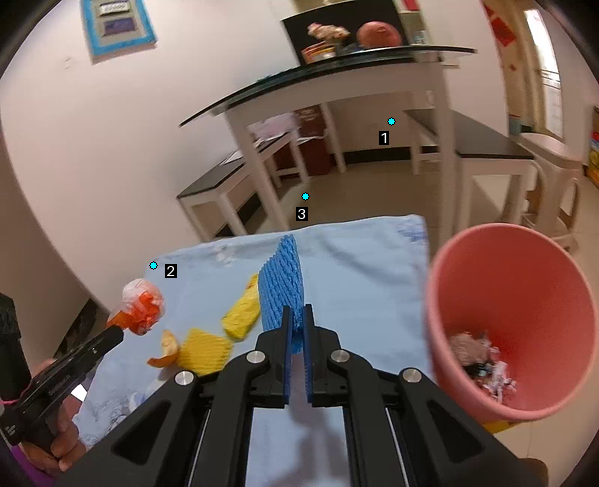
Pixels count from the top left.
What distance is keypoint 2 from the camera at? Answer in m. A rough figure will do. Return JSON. {"value_m": 0.4}
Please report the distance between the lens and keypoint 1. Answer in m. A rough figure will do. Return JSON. {"value_m": 1.4}
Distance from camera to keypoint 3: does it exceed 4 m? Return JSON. {"value": false}
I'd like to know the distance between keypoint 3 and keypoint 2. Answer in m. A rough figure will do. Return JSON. {"value_m": 1.3}
